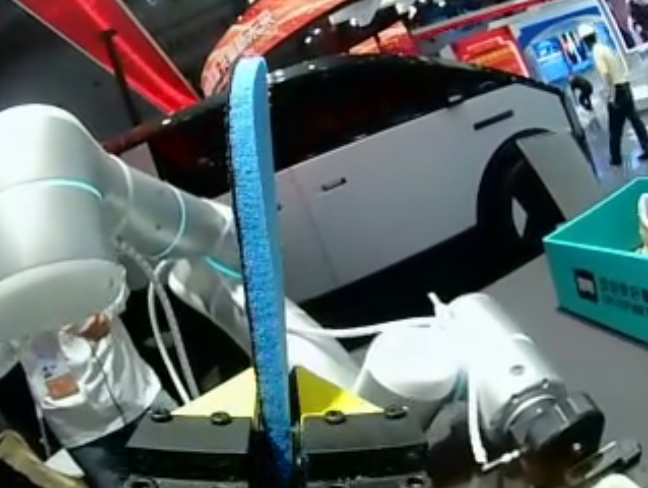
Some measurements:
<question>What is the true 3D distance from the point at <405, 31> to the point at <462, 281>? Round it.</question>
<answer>The straight-line distance between the point at <405, 31> and the point at <462, 281> is 5.15 meters.</answer>
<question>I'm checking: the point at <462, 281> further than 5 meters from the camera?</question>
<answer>No.</answer>
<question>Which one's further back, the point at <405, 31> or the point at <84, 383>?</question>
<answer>When the point at <405, 31> and the point at <84, 383> are compared by camera distance, the farther is the point at <405, 31>.</answer>
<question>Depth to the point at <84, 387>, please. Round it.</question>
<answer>The point at <84, 387> lies at roughly 0.98 meters from the camera.</answer>
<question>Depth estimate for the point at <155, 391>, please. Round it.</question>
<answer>The distance from the camera to the point at <155, 391> is 1.15 meters.</answer>
